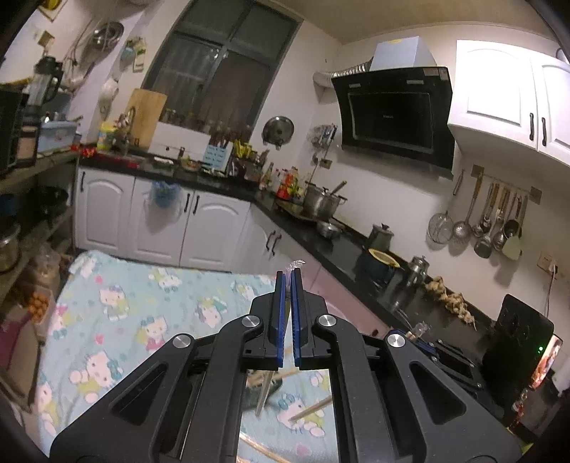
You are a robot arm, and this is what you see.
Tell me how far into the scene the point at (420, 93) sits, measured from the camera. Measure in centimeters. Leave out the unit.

81.1

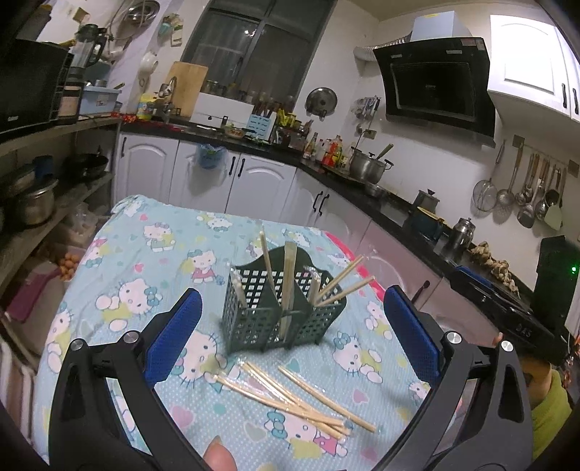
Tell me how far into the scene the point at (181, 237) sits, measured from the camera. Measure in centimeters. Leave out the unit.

52.8

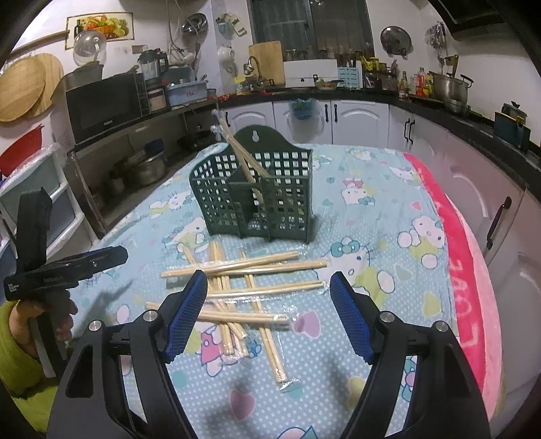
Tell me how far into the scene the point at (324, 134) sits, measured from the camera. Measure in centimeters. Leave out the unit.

134.8

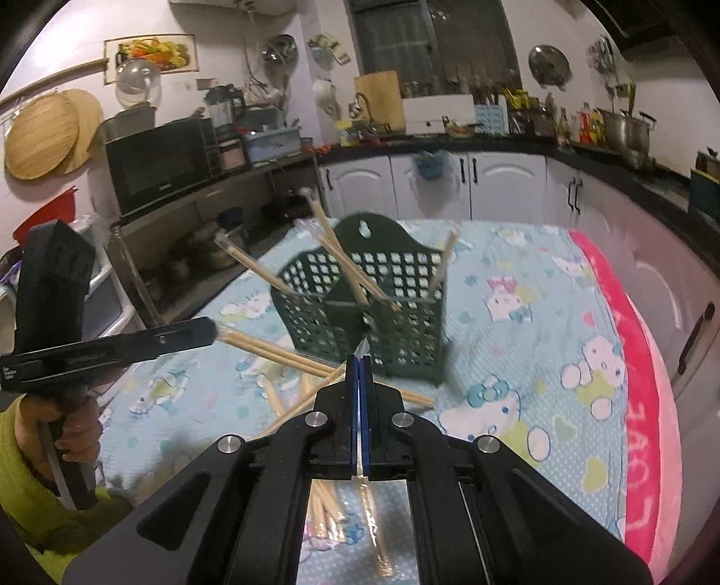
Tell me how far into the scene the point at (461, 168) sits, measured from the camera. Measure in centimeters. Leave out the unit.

121.1

